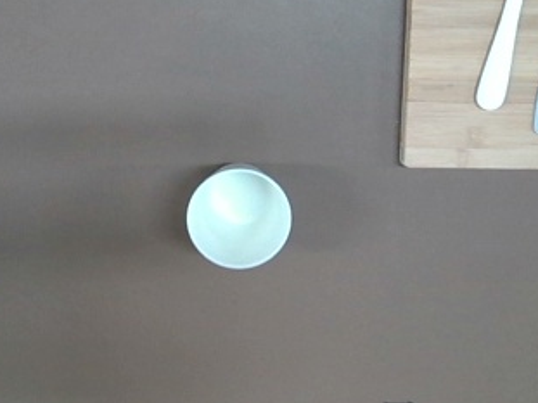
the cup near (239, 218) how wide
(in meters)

~0.081 m

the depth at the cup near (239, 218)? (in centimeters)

~56.2 cm

